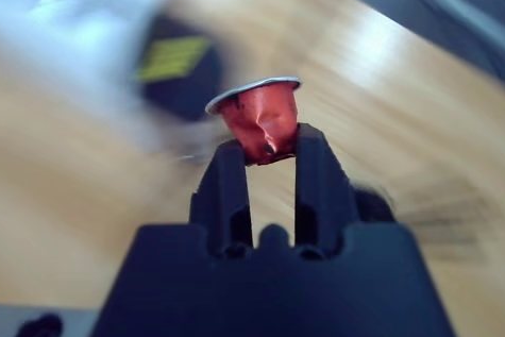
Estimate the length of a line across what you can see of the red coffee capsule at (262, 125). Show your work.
Actual size ≈ 3.0 cm
Edge pixels: (249, 84), (273, 160)
Size in the image = √((273 - 249)² + (160 - 84)²) = 80 px
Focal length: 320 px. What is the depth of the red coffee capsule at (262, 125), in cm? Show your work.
Depth = focal length × actual size / size in the image = 320 × 3.0 / 80 = 12.0 cm
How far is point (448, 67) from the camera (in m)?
0.548
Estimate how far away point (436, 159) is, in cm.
49.2
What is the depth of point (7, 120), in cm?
38.2
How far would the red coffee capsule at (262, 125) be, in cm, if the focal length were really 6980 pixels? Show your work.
Depth = focal length × actual size / size in the image = 6980 × 3.0 / 80 = 261.8 cm
